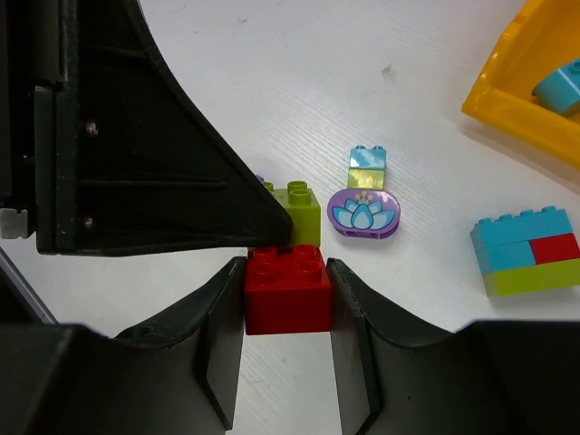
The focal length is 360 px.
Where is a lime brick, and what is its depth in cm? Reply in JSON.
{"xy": [563, 274], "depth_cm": 26.1}
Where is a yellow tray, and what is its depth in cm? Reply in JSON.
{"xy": [538, 43], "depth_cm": 33.2}
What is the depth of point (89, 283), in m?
0.404
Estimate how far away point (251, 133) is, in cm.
39.3
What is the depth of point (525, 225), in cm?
27.5
